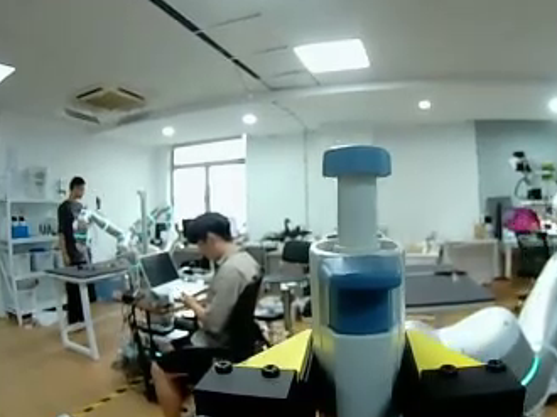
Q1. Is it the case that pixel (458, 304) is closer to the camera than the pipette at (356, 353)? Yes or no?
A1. No.

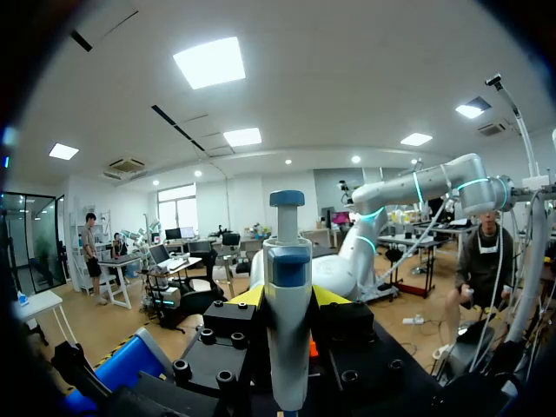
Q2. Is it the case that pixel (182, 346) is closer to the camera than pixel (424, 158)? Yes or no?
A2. Yes.

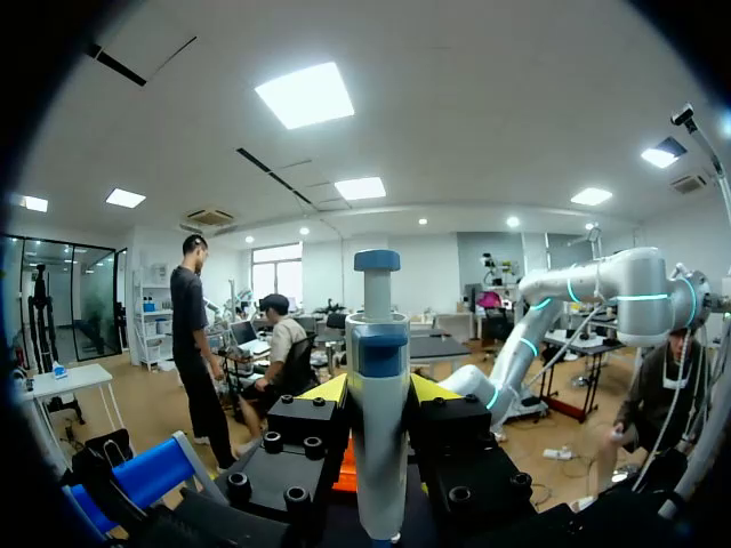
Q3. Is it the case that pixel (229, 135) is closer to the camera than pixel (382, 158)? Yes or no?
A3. Yes.

